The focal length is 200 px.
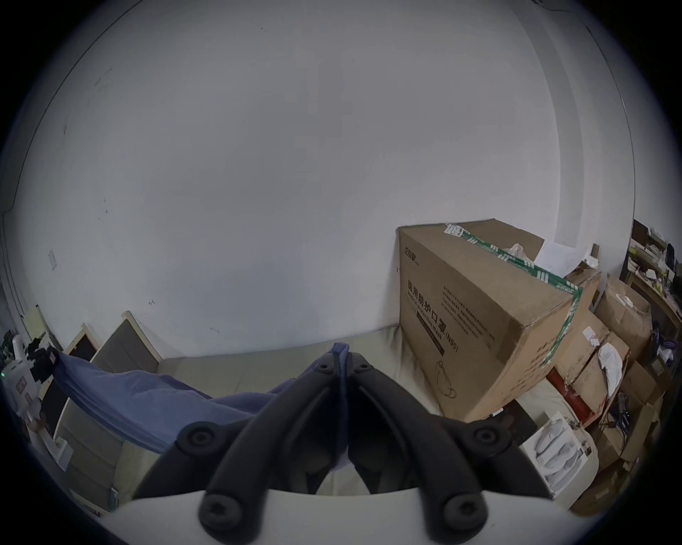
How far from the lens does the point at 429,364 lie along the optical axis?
0.65 metres

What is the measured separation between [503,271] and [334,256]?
581mm

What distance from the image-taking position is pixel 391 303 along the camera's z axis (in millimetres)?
920

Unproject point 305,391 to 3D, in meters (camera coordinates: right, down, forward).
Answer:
(-0.014, 0.048, 0.071)

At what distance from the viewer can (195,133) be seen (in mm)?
493

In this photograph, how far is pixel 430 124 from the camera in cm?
58.6

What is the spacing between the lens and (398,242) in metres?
0.79

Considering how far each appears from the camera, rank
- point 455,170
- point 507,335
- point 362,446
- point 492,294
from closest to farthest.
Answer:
1. point 362,446
2. point 507,335
3. point 492,294
4. point 455,170

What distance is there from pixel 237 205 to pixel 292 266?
317mm

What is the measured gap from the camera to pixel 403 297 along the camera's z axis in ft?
2.85

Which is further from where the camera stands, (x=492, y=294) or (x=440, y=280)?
(x=440, y=280)

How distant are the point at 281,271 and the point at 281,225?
18.4 centimetres

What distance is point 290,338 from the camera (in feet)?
3.08

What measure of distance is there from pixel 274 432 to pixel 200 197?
824mm

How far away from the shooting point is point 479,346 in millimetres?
365

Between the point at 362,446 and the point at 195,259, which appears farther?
the point at 195,259

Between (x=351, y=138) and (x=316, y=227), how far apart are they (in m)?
0.35

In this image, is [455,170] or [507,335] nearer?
[507,335]

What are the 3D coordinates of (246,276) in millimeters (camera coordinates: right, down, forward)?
(-388, 15, 771)

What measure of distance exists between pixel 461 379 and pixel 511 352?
0.23 metres

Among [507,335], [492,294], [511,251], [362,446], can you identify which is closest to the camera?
[362,446]

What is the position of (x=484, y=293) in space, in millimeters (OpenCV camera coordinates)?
(290, 41, 340)

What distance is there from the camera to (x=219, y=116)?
0.49 metres
